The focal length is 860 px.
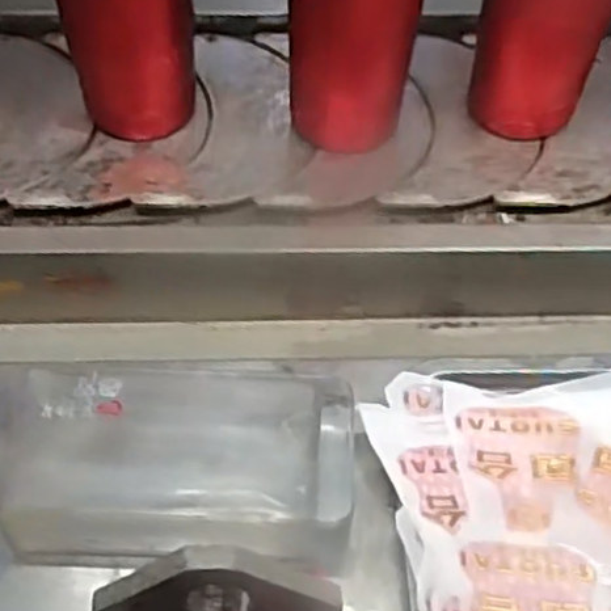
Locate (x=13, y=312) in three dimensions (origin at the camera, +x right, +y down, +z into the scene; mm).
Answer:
(-196, 6, 582)

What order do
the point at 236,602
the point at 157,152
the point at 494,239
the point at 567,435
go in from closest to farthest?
the point at 236,602 < the point at 567,435 < the point at 494,239 < the point at 157,152

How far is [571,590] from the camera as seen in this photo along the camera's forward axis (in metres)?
0.428

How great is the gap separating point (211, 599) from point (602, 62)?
0.533m

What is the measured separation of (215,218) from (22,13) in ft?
0.922

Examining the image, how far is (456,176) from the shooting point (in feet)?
1.925

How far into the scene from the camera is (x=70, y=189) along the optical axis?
1.870ft

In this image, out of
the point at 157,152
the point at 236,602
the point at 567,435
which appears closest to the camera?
the point at 236,602

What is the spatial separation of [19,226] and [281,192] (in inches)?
6.72

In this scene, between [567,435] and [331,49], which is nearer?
[567,435]

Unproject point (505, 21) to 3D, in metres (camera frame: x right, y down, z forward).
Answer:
(0.126, -0.177, 0.568)

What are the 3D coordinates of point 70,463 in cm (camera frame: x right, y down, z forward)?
(-11.8, 8.0, 42.6)

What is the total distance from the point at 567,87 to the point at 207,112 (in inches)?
9.72

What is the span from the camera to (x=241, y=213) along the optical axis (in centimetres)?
56.9

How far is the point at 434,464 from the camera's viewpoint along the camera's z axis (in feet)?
1.509

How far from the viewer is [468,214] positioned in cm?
57.3

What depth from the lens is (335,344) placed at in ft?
1.861

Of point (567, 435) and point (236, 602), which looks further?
point (567, 435)

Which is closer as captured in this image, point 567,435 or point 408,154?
point 567,435

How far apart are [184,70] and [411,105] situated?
0.165 meters

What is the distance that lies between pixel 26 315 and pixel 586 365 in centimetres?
36.3

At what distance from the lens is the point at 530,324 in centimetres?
59.0

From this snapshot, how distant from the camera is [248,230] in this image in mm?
556
